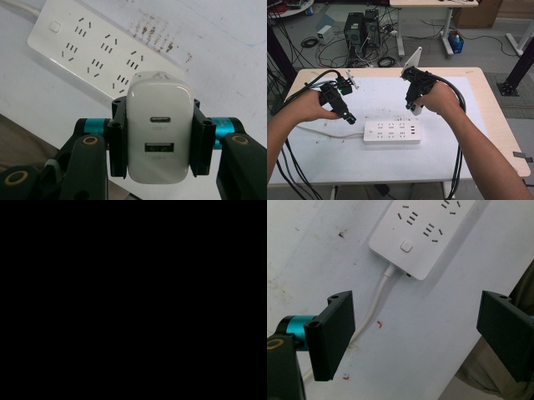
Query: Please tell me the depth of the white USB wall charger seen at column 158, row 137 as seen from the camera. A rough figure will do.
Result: 9cm
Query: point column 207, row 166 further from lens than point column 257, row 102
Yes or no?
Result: no
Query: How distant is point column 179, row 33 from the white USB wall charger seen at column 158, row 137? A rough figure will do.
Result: 22cm
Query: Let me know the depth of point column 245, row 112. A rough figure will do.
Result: 28cm
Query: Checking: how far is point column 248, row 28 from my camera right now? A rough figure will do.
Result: 26cm
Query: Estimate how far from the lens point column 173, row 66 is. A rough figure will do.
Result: 25cm
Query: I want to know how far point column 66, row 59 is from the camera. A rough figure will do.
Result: 25cm
